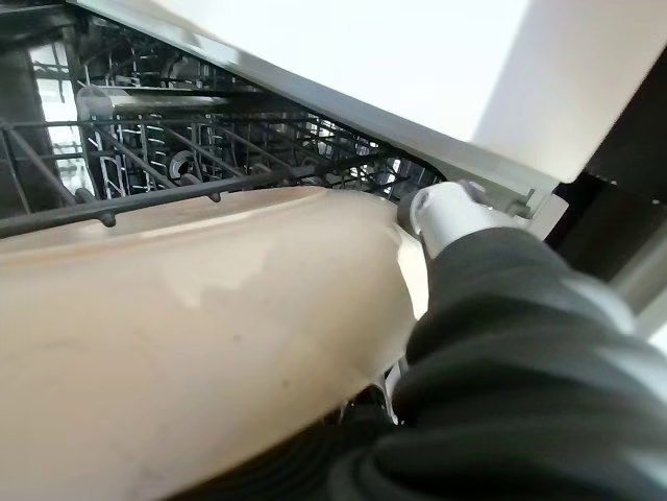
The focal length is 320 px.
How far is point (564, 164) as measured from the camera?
0.09 metres

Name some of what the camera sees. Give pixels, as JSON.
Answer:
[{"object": "cream plate", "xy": [189, 355]}, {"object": "dishwasher rack", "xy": [156, 158]}]

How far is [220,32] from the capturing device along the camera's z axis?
0.501ft

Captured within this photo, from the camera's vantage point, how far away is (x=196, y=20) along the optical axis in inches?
6.28
